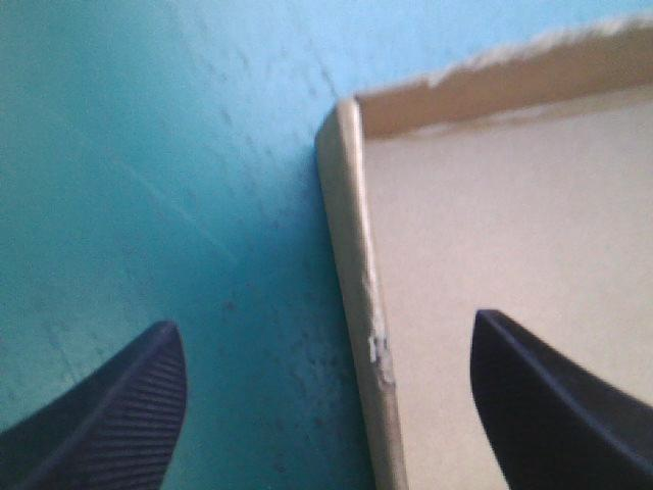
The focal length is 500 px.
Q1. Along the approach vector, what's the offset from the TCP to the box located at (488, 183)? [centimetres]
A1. Around 11.0 centimetres forward.

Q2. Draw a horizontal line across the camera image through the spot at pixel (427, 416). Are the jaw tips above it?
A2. Yes.

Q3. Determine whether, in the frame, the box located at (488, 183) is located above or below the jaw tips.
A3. The box located at (488, 183) appears above the jaw tips in the frame.

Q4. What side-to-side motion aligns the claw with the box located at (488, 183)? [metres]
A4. Roughly 0.071 metres to the right.

